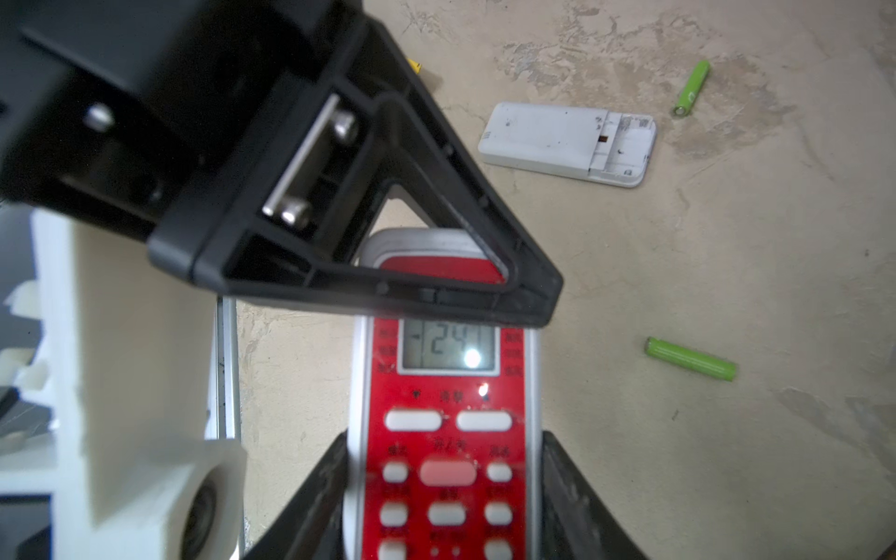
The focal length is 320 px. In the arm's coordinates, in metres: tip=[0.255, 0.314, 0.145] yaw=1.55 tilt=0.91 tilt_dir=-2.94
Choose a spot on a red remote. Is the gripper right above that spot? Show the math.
Red remote: at (443, 493)
Going straight down, the gripper lands at: (439, 456)
Error right in the image ≈ 0.004 m
Error up in the image ≈ -0.007 m
Image right, in the arm's axes = (cos(yaw), sin(yaw)) = (cos(1.55), sin(1.55)) = (0.021, 1.000)
Image up, in the arm's axes = (-sin(yaw), cos(yaw)) = (-1.000, 0.021)
Move = error right × image right + error up × image up = 0.004 × (0.021, 1.000) + (-0.007) × (-1.000, 0.021) = (0.007, 0.004) m
Target = tip + move = (0.255, 0.314) + (0.007, 0.004) = (0.262, 0.318) m
Distance to move = √(0.007² + 0.004²) = 0.008 m
Lined up (within 0.02 m)? 0.008 < 0.02, so yes
